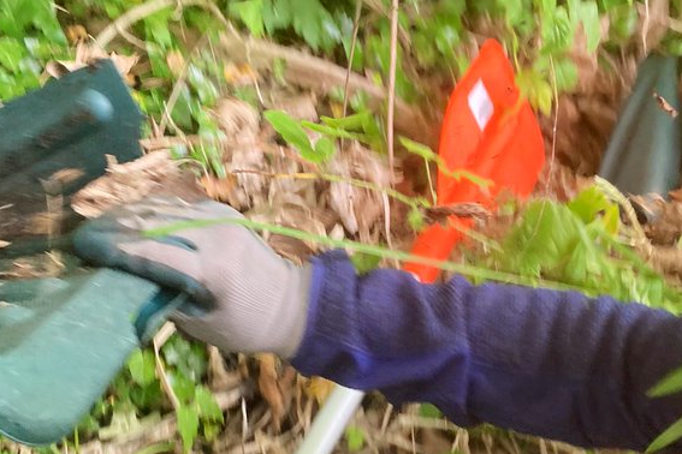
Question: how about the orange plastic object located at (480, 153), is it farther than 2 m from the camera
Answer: No.

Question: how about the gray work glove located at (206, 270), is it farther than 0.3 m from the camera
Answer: Yes.

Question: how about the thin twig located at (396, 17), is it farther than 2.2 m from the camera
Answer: No.

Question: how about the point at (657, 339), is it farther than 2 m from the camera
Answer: No.

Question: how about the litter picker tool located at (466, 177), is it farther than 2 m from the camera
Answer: No.

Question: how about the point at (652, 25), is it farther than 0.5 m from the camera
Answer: Yes.

